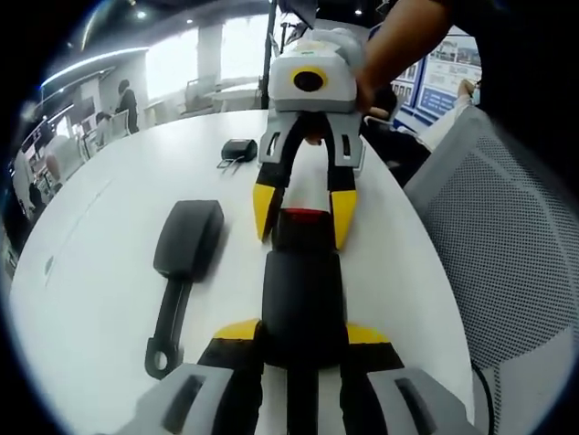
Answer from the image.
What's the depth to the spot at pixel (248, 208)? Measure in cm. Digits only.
21.8
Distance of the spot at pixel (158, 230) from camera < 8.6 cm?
no
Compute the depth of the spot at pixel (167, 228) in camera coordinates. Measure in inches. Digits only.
6.0
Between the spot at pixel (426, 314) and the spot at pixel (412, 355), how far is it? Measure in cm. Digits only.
4.3
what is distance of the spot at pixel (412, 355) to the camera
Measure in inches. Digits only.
3.9
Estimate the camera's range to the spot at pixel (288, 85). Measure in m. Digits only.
0.148
